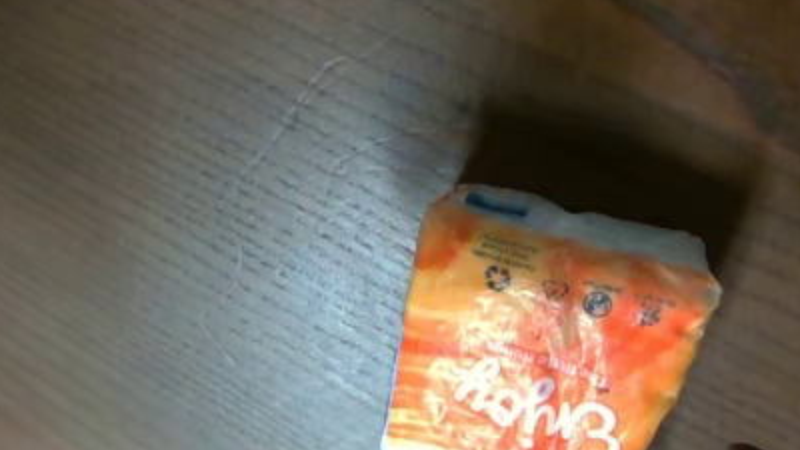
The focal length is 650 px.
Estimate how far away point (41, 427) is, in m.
0.219
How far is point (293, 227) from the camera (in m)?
0.157
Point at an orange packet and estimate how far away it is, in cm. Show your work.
Position in the image: (565, 299)
Edge pixels: (399, 350), (663, 415)
Size in the image = √((663 − 399)² + (415 − 350)²) = 272 px
Actual size ≈ 5.0 cm
Distance from the camera = focal length × actual size ÷ size in the image = 650 × 5.0 ÷ 272 = 11.9 cm
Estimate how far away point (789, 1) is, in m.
0.109
